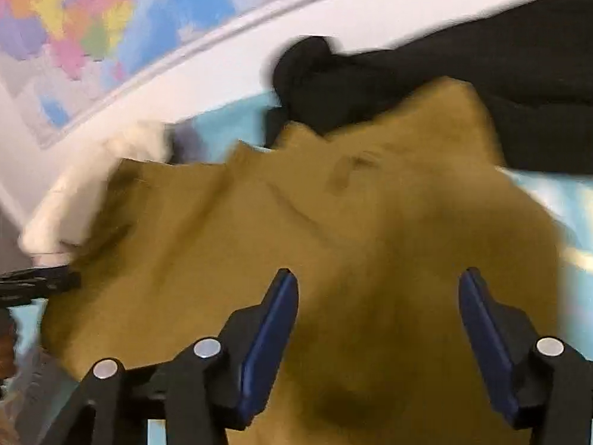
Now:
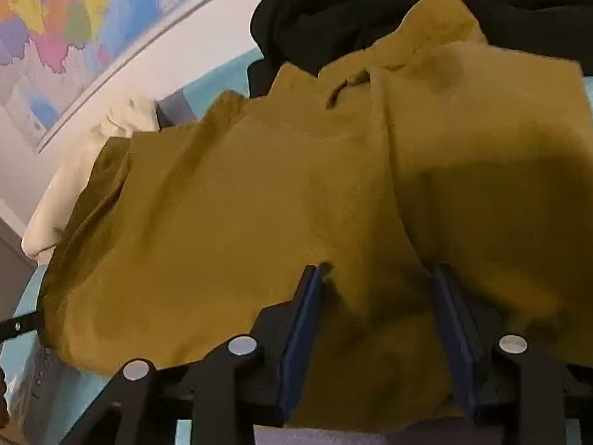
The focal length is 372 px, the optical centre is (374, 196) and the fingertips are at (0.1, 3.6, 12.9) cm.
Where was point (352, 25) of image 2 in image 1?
[364, 90]
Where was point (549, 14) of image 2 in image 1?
[549, 112]
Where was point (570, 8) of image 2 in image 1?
[569, 106]
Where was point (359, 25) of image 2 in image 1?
[370, 92]
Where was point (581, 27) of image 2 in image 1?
[577, 127]
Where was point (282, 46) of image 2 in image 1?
[294, 102]
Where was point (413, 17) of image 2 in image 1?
[420, 102]
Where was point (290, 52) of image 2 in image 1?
[301, 110]
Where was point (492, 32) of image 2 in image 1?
[495, 129]
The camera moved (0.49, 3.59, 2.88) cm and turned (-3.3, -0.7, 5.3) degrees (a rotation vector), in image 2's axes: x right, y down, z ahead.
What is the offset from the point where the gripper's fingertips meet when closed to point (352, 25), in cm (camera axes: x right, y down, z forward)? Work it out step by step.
Match in image 1: (364, 90)
Lens distortion: too large to triangulate
Estimated depth ≈ 29.1 cm
Right of the camera ≈ -1.9 cm
Down from the camera ≈ -14.4 cm
Offset = (right, down, depth) - fingertips = (-1.9, -14.4, 29.1) - (0.1, 3.6, 12.9) = (-2.0, -18.0, 16.2) cm
Is that point where the fingertips would close? no
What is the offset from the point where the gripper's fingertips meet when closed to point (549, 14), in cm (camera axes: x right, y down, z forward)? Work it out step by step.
Match in image 1: (549, 112)
Lens distortion: too large to triangulate
Estimated depth ≈ 20.0 cm
Right of the camera ≈ 11.3 cm
Down from the camera ≈ -11.7 cm
Offset = (right, down, depth) - fingertips = (11.3, -11.7, 20.0) - (0.1, 3.6, 12.9) = (11.2, -15.3, 7.1) cm
Is that point where the fingertips would close? no
